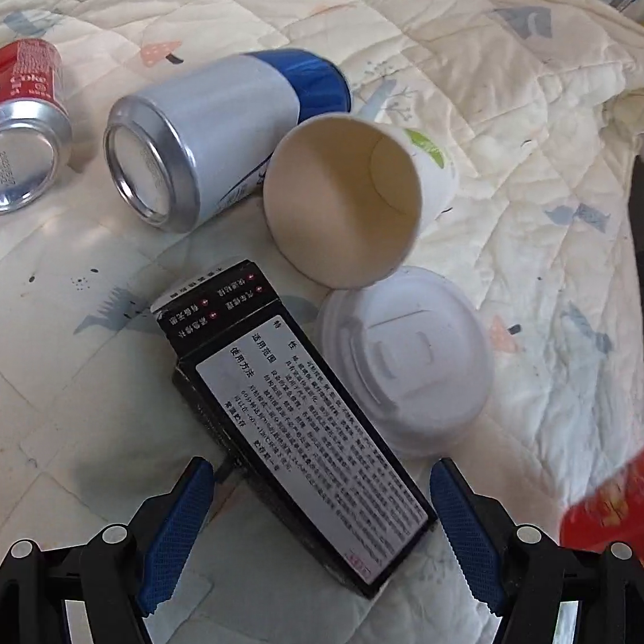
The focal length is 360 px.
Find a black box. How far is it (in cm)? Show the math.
Location: (250, 374)
Edge pixels: (241, 465), (346, 390)
Size in pixels = √((346 − 241)² + (465 − 390)²) = 129 px
Physical size ≈ 4.5 cm
Distance from the camera = focal length × physical size ÷ size in pixels = 360 × 4.5 ÷ 129 = 12.6 cm
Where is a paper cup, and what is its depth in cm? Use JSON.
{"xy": [352, 190], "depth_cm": 11.9}
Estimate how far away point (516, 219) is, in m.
0.227
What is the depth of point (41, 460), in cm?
9.8
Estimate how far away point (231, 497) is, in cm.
12.1
